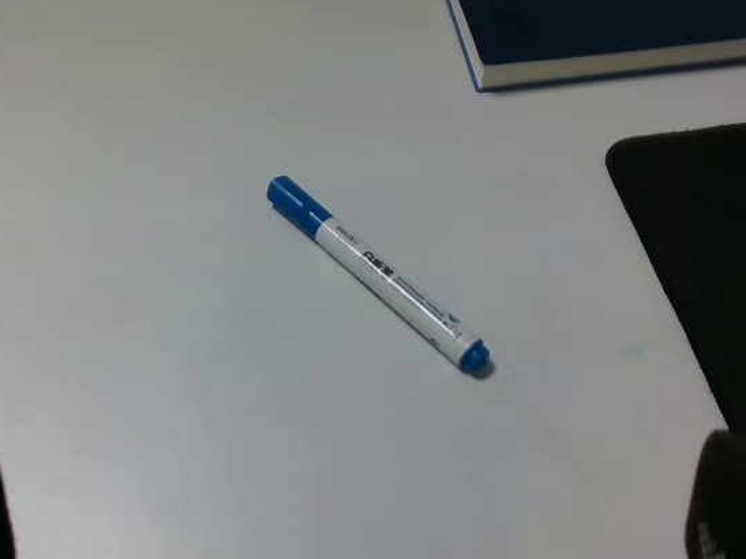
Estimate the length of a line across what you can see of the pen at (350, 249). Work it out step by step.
Physical size ≈ 14.0 cm
Opposite edges: (271, 181), (487, 369)
Size in pixels = √((487 − 271)² + (369 − 181)²) = 286 px
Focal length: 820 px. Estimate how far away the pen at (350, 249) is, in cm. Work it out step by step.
Depth = focal length × physical size / size in pixels = 820 × 14.0 / 286 = 40.1 cm
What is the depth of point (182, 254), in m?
0.405
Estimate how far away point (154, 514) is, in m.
0.336
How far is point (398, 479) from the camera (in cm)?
34.7
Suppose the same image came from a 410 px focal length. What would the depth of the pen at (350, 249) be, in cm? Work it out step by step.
Depth = focal length × physical size / size in pixels = 410 × 14.0 / 286 = 20.1 cm
